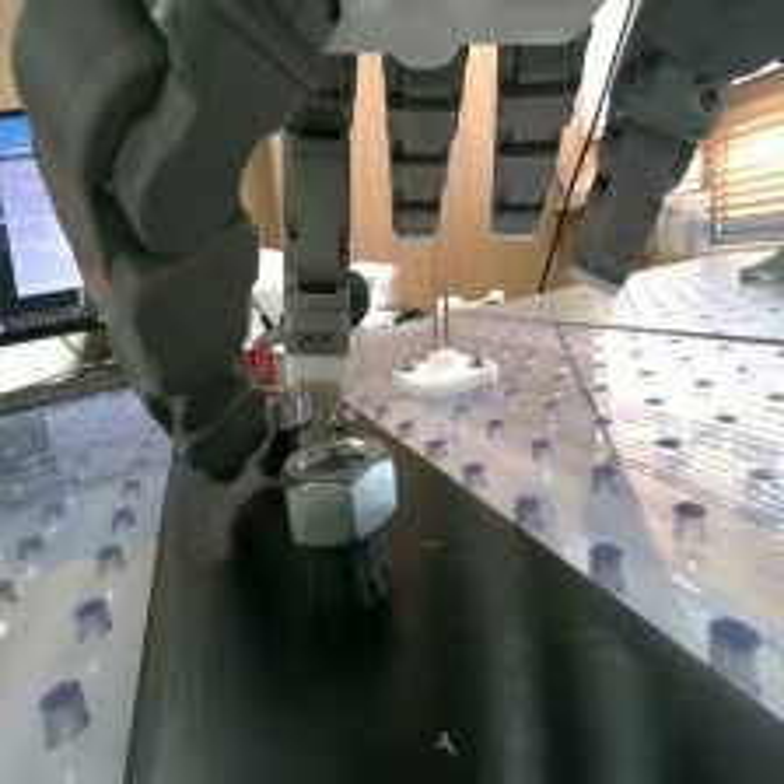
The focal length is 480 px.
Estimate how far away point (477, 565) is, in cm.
8.6
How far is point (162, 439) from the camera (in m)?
0.225
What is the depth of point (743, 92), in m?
2.248
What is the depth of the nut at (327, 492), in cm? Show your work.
Physical span ≈ 1.8 cm
Edges: (290, 498), (397, 483)
Span in the image = sqrt((397 - 290)^2 + (498 - 483)^2) = 108 px
Distance from the camera = focal length * physical span / span in the image = 480 * 1.8 / 108 = 8.0 cm
